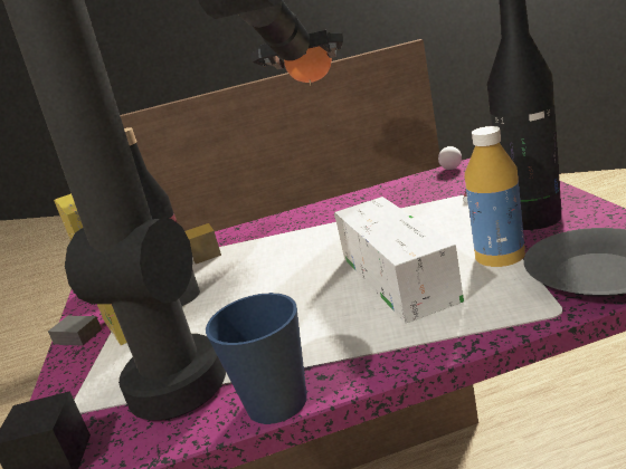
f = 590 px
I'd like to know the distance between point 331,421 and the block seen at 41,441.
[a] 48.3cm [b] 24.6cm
b
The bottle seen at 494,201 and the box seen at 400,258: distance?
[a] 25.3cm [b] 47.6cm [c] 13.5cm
c
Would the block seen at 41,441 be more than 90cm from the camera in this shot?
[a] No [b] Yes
a
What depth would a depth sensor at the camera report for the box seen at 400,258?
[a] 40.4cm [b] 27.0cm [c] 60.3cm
c
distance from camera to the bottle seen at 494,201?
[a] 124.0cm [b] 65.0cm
b
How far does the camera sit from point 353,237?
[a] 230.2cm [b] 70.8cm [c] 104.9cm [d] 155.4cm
b
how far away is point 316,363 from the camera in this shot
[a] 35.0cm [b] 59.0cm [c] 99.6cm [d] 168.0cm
b
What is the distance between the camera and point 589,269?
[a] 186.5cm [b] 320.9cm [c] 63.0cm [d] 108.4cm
c
